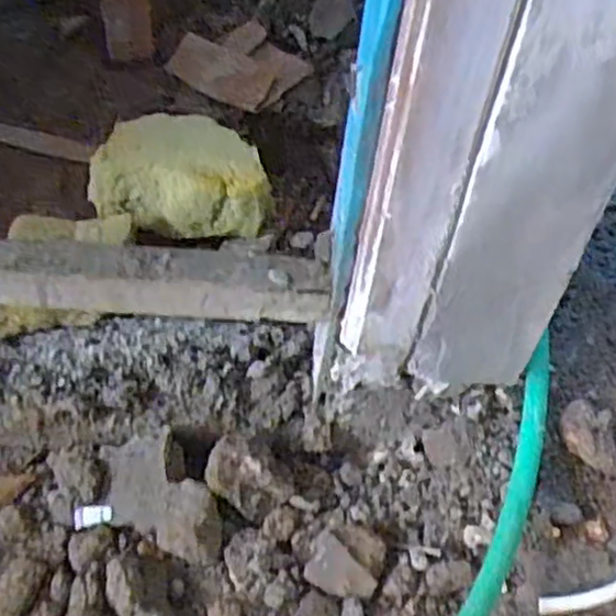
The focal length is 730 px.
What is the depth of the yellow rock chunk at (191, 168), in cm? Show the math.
Endpoints: (87, 187), (271, 187)
True size ≈ 19.4 cm
Apparent size = 271 − 87 = 184 px
Depth = focal length × true size / apparent size = 730 × 19.4 / 184 = 77.0 cm
